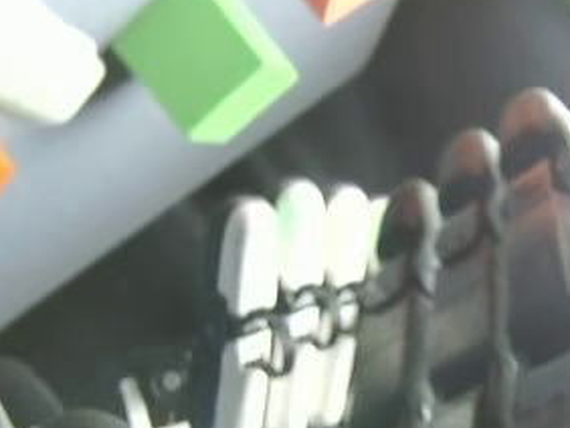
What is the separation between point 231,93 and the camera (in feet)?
1.311

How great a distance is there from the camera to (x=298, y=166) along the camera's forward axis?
90.1 centimetres

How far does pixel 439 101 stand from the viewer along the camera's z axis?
0.848 meters

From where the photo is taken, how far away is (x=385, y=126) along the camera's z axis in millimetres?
899

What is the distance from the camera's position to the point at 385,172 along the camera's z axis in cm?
90.1

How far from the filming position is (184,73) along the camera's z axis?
0.404 m
